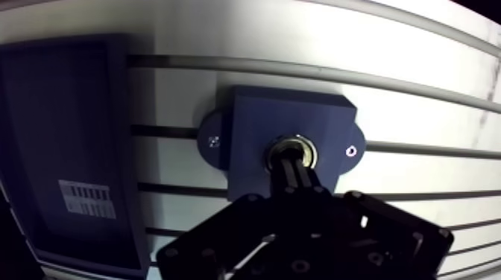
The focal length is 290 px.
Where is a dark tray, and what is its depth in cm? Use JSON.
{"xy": [68, 134], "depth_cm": 18.7}
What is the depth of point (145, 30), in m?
0.161
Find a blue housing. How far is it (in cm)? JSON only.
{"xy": [253, 126], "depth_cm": 17.1}
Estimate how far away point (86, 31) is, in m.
0.160
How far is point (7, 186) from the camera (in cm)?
18.4
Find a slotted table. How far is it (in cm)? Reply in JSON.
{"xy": [417, 97], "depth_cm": 18.4}
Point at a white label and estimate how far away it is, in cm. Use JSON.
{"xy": [88, 200], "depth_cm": 21.6}
